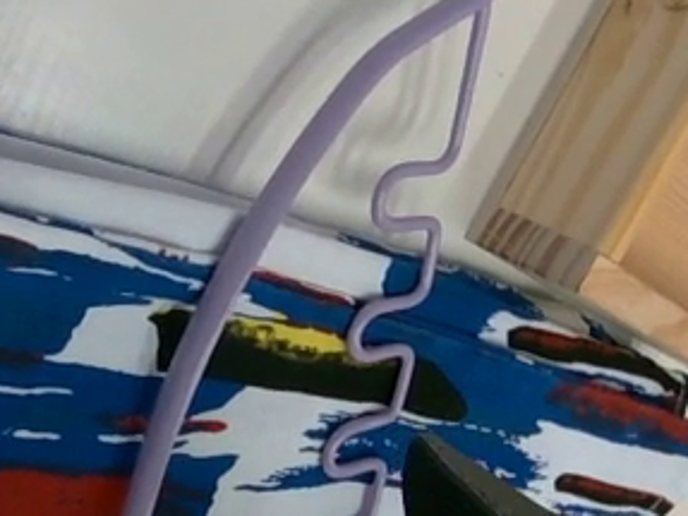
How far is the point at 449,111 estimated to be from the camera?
0.34 m

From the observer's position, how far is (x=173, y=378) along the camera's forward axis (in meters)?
0.27

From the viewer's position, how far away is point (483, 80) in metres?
0.34

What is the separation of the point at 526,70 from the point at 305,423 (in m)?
0.15

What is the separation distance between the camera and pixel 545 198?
1.172 feet

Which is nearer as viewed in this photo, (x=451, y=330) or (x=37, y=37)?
(x=37, y=37)

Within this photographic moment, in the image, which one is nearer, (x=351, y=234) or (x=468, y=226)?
(x=351, y=234)

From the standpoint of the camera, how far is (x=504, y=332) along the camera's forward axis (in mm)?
368

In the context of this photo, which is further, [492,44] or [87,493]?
[492,44]

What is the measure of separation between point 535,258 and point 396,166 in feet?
0.21

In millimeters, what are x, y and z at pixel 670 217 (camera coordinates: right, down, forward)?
(147, -17, 456)

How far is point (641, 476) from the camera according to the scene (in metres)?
0.46

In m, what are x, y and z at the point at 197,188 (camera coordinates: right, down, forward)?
(-0.042, -0.020, 0.268)

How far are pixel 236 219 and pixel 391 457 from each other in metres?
0.14

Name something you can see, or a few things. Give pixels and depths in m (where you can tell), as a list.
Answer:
- pale lavender hanger (183,366)
- zigzag bar (372,469): 0.352 m

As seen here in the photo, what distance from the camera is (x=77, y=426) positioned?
261mm

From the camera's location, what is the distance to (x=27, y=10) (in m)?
0.22

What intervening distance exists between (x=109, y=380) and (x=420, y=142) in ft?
0.45
